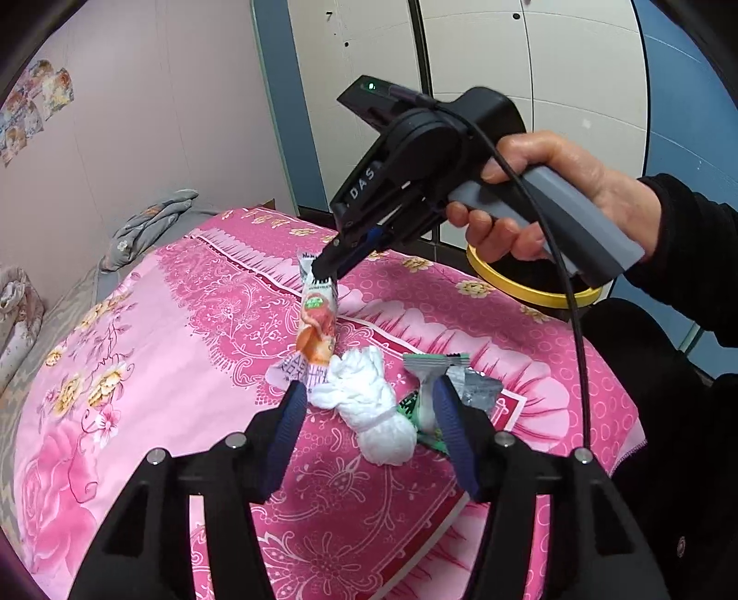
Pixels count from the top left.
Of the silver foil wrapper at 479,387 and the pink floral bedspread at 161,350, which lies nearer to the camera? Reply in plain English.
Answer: The closer one is the silver foil wrapper.
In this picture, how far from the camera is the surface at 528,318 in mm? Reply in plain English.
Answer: About 276mm from the camera.
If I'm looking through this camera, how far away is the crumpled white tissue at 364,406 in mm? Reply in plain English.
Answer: About 167mm.
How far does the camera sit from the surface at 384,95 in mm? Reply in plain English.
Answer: Estimated at 144mm.
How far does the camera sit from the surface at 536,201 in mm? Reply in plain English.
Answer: Close to 130mm.
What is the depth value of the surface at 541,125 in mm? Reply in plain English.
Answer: About 586mm.
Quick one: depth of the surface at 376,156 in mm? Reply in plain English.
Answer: About 136mm from the camera.
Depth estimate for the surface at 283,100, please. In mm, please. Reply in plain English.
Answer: That's 1265mm.
